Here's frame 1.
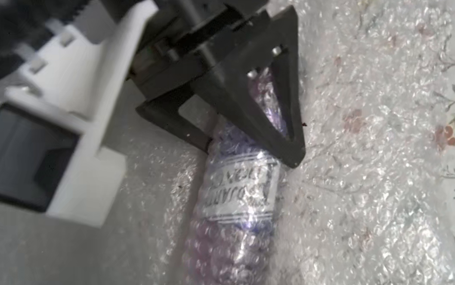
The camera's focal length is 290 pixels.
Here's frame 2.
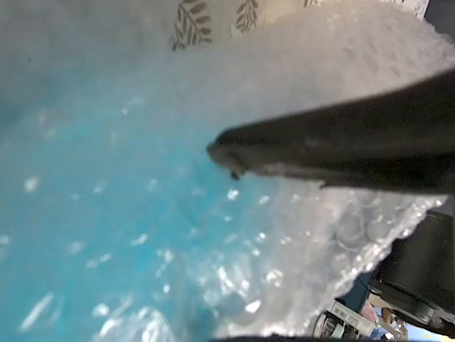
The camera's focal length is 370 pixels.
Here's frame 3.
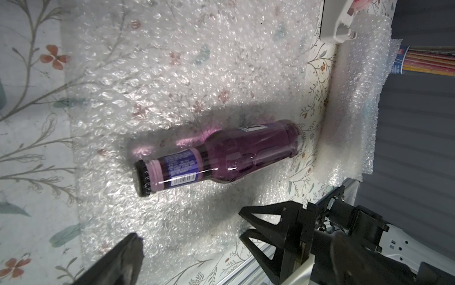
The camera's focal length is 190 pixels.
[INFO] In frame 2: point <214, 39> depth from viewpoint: 0.146 metres
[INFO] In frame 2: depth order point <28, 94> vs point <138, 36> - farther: point <138, 36>
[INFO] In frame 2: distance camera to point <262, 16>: 0.170 metres
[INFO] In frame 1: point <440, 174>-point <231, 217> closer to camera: point <231, 217>
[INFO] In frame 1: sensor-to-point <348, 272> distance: 0.185 metres
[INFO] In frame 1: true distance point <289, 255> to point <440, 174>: 0.120 metres
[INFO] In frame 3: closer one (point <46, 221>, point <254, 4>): point <46, 221>
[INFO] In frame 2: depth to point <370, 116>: 0.066 metres
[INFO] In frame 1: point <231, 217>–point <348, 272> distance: 0.096 metres
